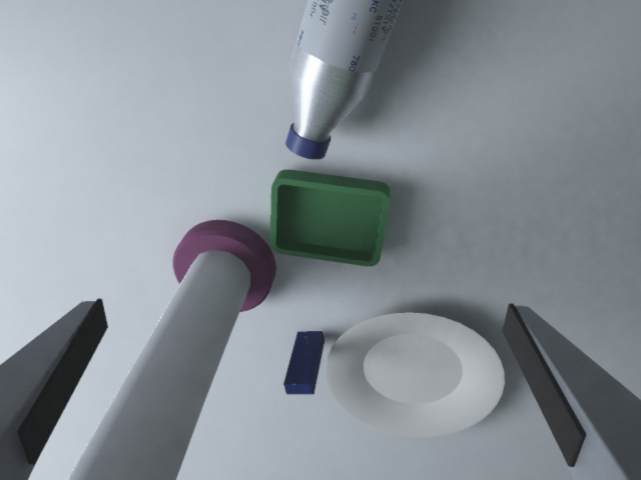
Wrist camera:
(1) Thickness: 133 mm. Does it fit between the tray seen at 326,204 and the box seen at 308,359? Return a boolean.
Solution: False
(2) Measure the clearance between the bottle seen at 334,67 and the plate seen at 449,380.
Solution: 161 mm
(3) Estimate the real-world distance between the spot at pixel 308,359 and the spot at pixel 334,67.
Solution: 266 mm
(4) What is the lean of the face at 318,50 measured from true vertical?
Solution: 68 deg
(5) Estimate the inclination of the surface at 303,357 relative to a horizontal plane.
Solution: 90 deg
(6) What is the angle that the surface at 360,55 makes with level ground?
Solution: 31 deg
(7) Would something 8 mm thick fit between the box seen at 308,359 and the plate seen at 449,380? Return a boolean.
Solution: False
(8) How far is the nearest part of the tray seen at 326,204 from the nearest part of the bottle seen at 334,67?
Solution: 29 mm
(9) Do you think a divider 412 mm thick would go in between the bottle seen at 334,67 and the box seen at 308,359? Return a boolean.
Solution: False
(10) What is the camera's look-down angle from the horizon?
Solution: 56 deg
